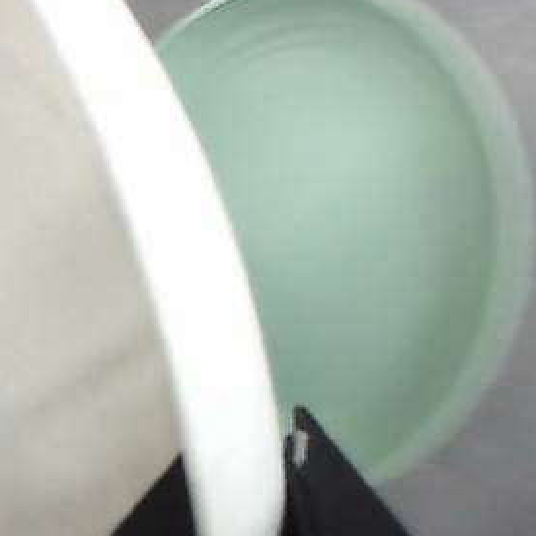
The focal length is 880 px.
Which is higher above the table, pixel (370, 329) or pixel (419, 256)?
pixel (419, 256)
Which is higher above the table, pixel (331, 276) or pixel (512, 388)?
pixel (331, 276)
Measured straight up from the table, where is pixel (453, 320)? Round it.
10 cm
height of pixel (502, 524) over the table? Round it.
0 cm
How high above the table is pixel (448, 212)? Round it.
12 cm
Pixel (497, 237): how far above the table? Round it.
14 cm
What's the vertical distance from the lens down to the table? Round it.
35 cm
